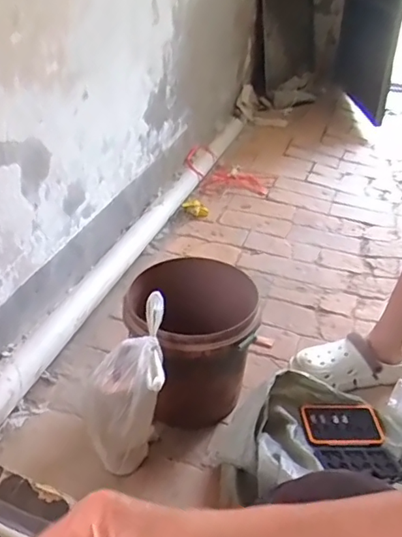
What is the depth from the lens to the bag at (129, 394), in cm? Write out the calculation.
Edges: (153, 291), (115, 475)
Actual size across the view ≈ 33.2 cm
Size in pixels = √((153 − 115)² + (475 − 291)²) = 188 px
Focal length ≈ 530 px
Distance from the camera = focal length × actual size / size in pixels = 530 × 33.2 / 188 = 93.6 cm
